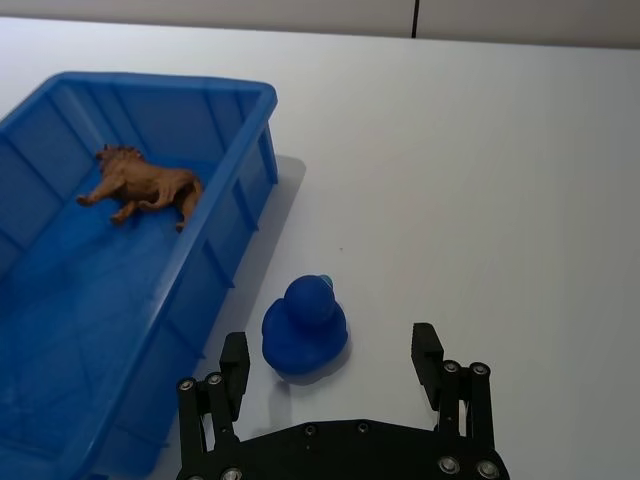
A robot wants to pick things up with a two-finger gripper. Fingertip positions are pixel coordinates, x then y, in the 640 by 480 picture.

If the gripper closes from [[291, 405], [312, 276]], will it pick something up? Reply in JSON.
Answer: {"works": true}

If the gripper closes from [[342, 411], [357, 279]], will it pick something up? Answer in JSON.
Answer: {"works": false, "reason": "slips"}

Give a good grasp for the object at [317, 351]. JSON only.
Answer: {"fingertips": [[264, 280], [358, 386]]}

